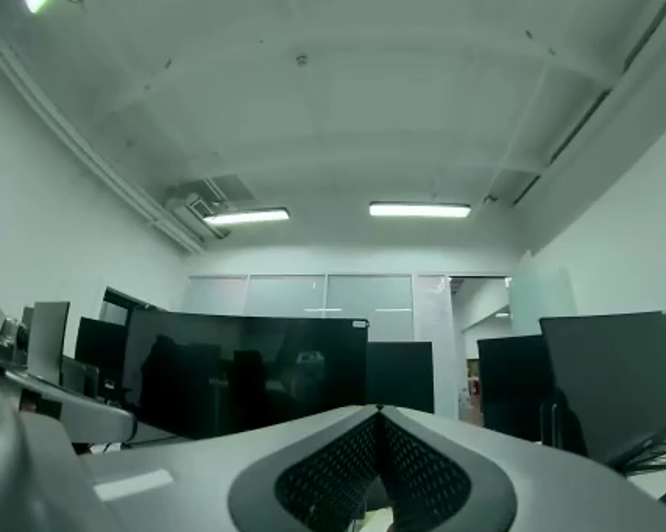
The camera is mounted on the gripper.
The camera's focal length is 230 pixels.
Distance from camera to the spot at <474, 261>: does it exceed 20 feet? Reply YES or NO. -> NO
What's the range from the camera to the spot at <326, 208>? -> Looks like 12.0 feet.
How long would a straight line from the spot at <474, 261> to the spot at <326, 208> be? -> ~7.6 feet
